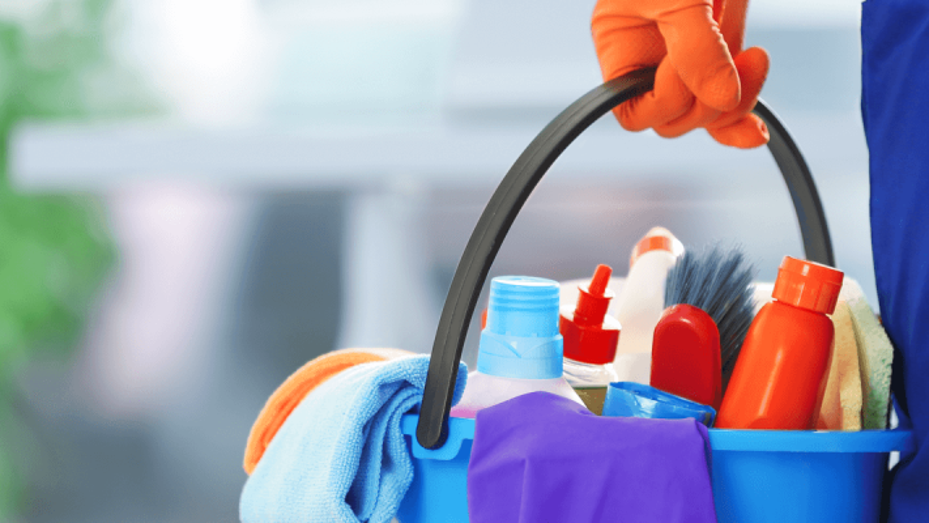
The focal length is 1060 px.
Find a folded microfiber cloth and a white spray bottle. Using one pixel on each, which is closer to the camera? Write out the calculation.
Folded microfiber cloth: pixel (303, 390), depth ≈ 62.7 cm
White spray bottle: pixel (643, 302), depth ≈ 70.5 cm
Depths: 62.7 < 70.5
Closer to the camera: folded microfiber cloth
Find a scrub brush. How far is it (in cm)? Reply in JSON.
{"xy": [703, 324], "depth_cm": 55.6}
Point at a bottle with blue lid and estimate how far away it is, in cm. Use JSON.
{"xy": [518, 345], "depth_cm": 53.0}
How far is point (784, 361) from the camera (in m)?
0.507
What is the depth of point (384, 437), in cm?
53.8
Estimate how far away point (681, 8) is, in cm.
55.6
